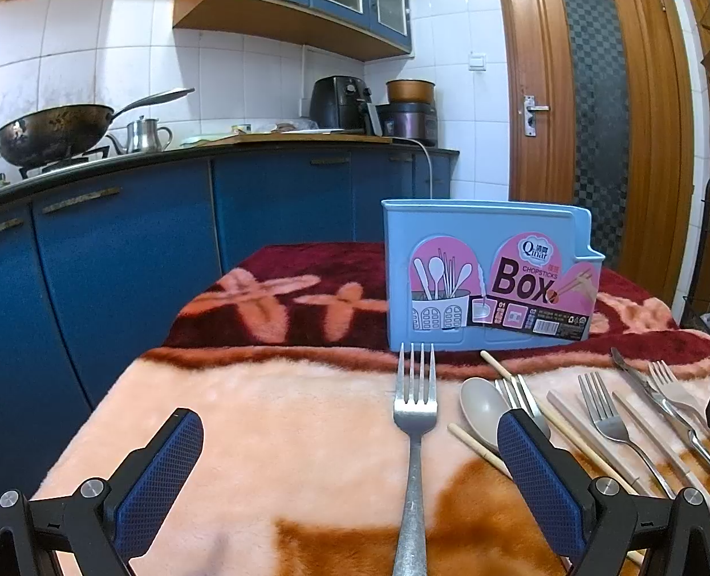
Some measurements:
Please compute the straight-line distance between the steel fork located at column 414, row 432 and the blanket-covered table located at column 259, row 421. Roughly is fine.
Close to 3 inches.
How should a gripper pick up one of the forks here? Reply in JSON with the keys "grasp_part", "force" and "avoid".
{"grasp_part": "handle", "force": "gentle but firm", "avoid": "the pointed tines"}
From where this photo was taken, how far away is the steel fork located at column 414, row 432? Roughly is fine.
I'd estimate 7 inches.
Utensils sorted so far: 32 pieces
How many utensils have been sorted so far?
32 pieces.
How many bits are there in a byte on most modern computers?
Eight bits.
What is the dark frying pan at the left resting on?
The dark frying pan is resting on the stove.
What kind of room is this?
A kitchen.
